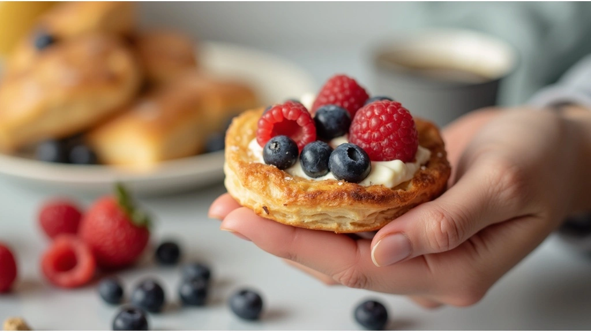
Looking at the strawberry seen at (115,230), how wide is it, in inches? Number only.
1.3

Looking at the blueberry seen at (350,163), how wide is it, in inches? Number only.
0.6

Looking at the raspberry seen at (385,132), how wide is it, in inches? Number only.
0.9

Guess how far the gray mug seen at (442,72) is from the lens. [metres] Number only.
0.537

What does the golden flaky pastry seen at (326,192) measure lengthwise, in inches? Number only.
2.9

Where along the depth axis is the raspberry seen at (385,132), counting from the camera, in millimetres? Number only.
311

